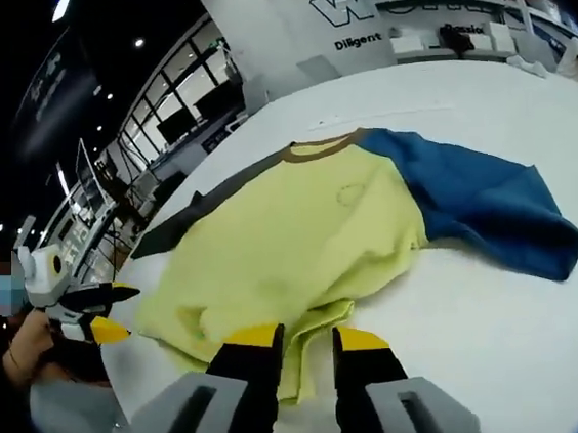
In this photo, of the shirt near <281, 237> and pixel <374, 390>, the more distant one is the shirt near <281, 237>.
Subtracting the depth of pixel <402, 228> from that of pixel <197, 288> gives 7.2 centimeters.
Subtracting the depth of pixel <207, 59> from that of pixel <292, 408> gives -269.0 centimeters.
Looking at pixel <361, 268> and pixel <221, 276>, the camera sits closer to pixel <361, 268>.
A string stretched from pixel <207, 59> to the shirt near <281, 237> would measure 399.8 centimeters.
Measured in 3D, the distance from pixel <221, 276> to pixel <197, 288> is 3.7 centimeters.
